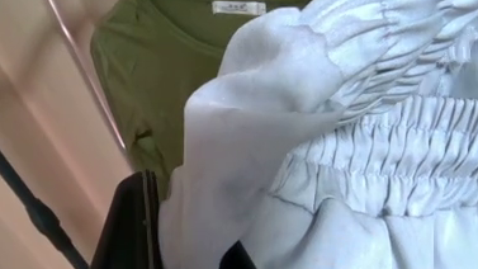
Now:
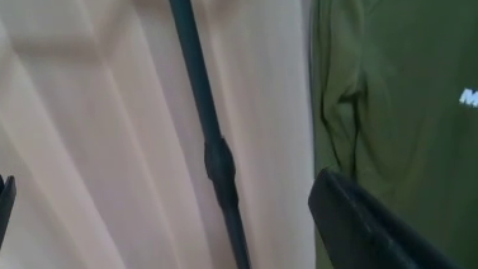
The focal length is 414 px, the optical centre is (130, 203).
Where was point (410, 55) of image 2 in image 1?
[165, 103]
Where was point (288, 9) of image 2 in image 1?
[78, 74]
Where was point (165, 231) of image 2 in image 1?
[43, 266]
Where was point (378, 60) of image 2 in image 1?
[147, 108]
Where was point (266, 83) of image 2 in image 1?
[83, 130]
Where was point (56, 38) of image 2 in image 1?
out of view
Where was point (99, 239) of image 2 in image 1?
out of view
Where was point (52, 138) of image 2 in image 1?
out of view
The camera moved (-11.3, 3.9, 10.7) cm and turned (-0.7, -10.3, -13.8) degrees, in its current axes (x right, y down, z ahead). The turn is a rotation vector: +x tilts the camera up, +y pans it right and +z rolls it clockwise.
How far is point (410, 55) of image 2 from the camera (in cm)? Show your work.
Same point in image 1: (165, 103)
Lens distortion: small
Without the rotation = (165, 103) rotated by (0.7, 10.3, 13.8) degrees = (266, 115)
Shift in x = 266 - 410 = -144 px
Pixels from centre = 266 - 130 = 136 px
Depth = (focal length · move right - pixels from centre · move ahead) / shift = (414 · (-11.3) - 136 · 10.7) / (-144) = (-4678.2 - 1455.2) / (-144) = -6133.4 / (-144) = 42.6 cm
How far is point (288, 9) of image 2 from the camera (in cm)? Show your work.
Same point in image 1: (78, 74)
Lens distortion: small
Without the rotation = (78, 74) rotated by (0.7, 10.3, 13.8) degrees = (185, 69)
Shift in x = 185 - 288 = -103 px
Pixels from centre = 185 - 130 = 55 px
Depth = (focal length · move right - pixels from centre · move ahead) / shift = (414 · (-11.3) - 55 · 10.7) / (-103) = (-4678.2 - 588.5) / (-103) = -5266.7 / (-103) = 51.1 cm
